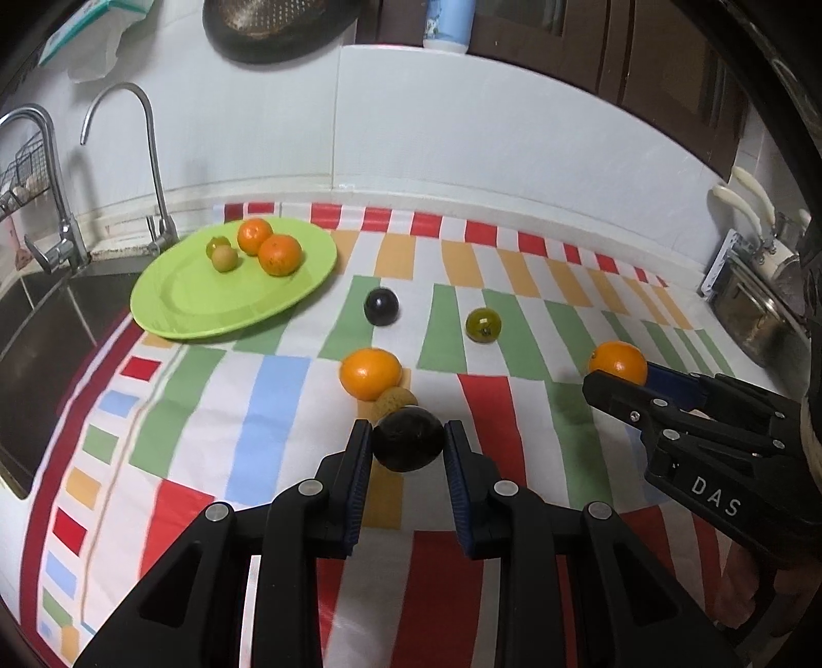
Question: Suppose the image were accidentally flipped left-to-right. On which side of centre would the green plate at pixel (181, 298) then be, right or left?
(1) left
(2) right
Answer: 2

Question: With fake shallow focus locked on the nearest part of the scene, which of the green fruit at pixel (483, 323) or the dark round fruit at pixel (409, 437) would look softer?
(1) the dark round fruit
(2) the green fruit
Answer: 2

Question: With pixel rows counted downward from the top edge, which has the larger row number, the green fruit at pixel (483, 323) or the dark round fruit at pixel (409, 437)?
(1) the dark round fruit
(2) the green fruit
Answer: 1

